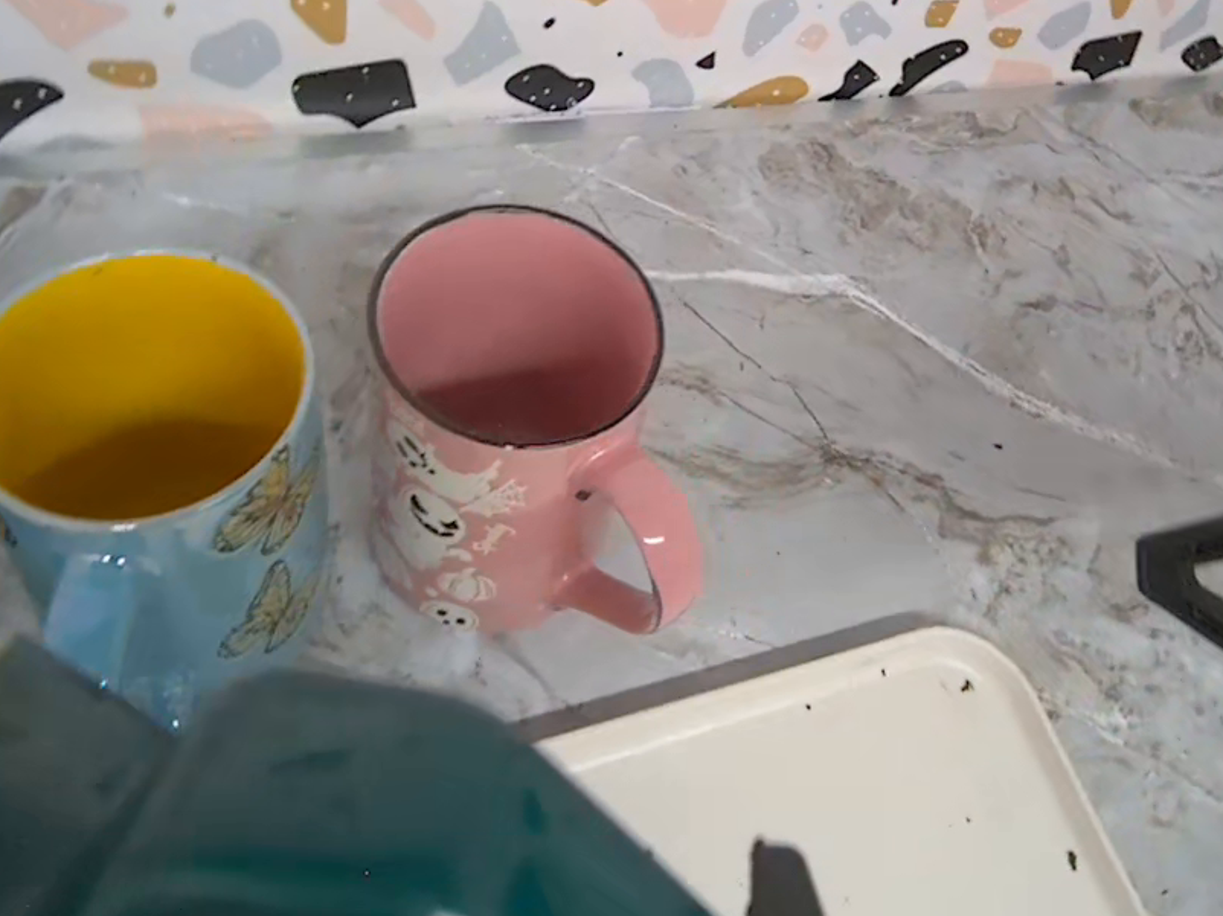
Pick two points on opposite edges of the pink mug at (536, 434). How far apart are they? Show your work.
Actual span ≈ 13.1 cm
Edges: (536, 209), (536, 622)
Span in pixels = 622 - 209 = 413 px
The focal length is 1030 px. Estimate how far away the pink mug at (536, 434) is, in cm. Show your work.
Distance from the camera = focal length · actual span / span in pixels = 1030 · 13.1 / 413 = 32.7 cm
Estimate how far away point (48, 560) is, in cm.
24.9
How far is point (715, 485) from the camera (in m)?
0.428
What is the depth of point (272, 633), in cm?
31.8
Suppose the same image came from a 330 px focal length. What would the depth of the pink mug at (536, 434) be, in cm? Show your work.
Distance from the camera = focal length · actual span / span in pixels = 330 · 13.1 / 413 = 10.5 cm
